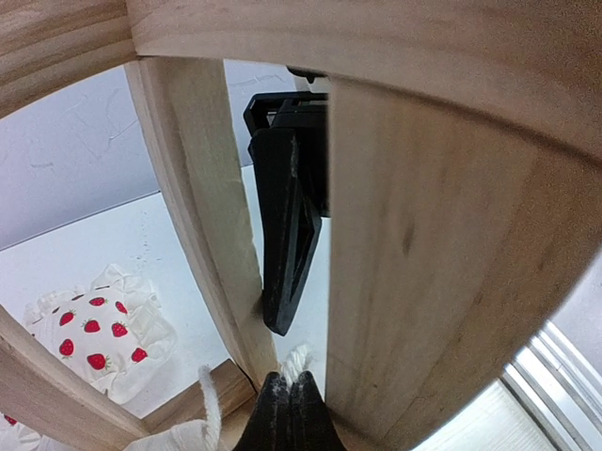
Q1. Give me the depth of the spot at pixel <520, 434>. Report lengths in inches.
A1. 7.4 inches

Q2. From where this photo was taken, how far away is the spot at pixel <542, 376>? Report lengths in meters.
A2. 0.216 meters

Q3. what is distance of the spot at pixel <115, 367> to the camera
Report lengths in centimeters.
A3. 23.4 centimeters

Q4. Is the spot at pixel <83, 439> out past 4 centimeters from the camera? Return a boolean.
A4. True

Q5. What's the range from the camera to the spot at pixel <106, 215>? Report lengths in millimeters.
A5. 490 millimeters

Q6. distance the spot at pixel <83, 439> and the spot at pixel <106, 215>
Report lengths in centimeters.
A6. 47.7 centimeters

